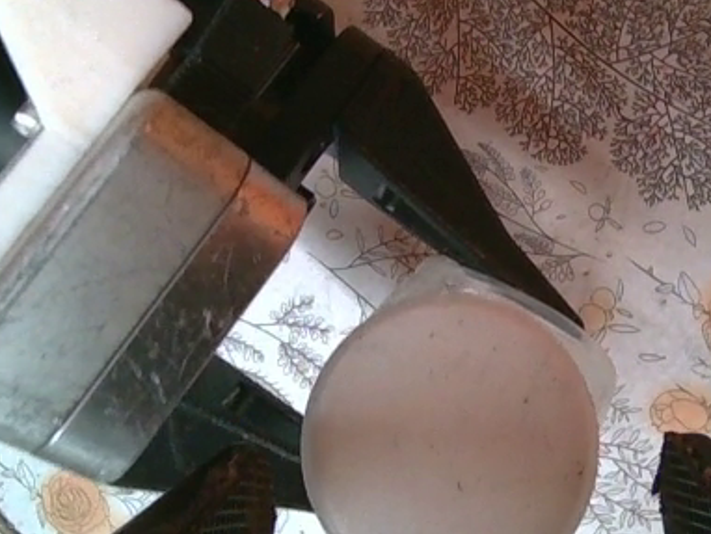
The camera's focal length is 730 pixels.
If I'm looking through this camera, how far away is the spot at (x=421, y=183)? Depth: 0.164 m.
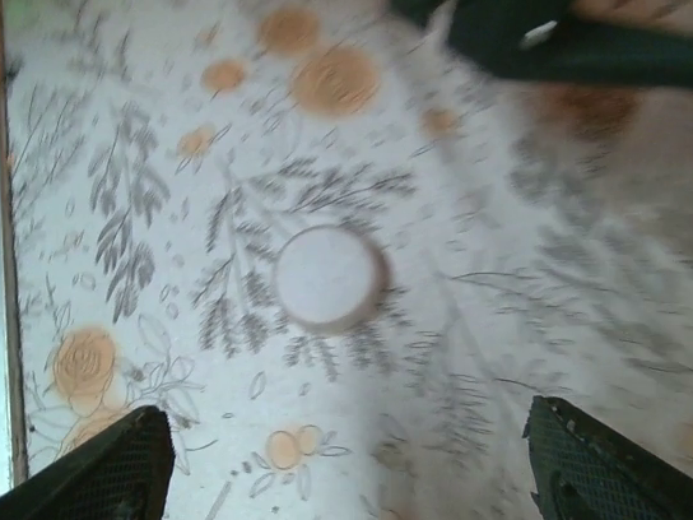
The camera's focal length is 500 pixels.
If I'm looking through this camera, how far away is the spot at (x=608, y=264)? Depth: 0.176 m.
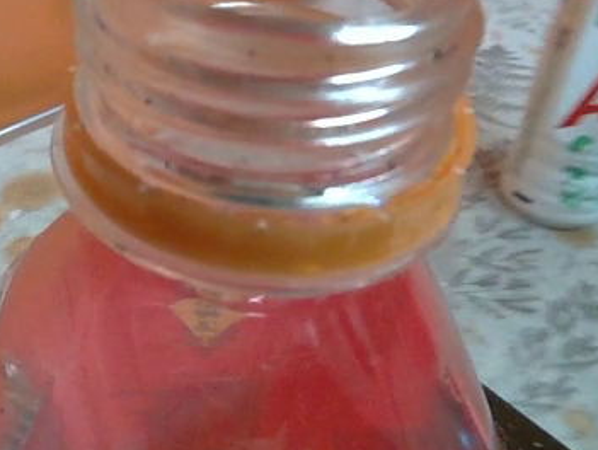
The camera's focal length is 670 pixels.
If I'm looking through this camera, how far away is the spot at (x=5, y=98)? Depth: 0.486 m.
